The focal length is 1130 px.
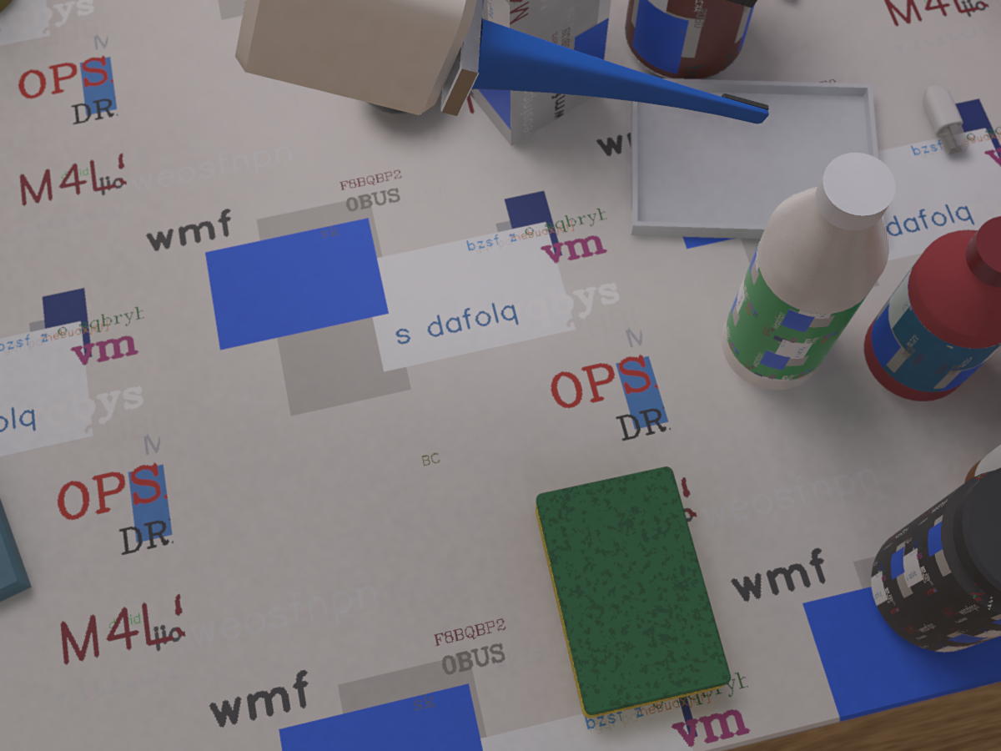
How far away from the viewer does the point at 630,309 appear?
640 millimetres

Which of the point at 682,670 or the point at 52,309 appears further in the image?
the point at 52,309

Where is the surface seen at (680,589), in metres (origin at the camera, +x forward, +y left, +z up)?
(0.556, -0.088, -0.105)

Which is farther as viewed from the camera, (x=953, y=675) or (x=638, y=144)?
(x=638, y=144)

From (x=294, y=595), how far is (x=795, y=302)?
0.954 feet

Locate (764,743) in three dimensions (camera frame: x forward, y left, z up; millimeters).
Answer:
(1420, -331, -462)

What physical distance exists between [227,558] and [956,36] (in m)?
0.536

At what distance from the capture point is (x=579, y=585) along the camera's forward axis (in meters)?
0.557

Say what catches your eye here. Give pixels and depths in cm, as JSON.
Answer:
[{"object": "sponge", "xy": [630, 592], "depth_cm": 55.6}, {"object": "tray", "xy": [740, 158], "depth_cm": 67.0}]

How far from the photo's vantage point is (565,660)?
0.571 meters

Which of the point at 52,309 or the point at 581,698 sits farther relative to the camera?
the point at 52,309

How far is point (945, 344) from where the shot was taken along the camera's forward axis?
0.550 meters

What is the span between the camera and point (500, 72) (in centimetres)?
35.0

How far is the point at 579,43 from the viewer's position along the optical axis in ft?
2.062

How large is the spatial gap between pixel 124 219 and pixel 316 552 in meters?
0.234

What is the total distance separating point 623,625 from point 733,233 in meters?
0.238

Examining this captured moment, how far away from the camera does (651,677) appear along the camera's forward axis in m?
0.541

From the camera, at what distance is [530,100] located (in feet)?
2.124
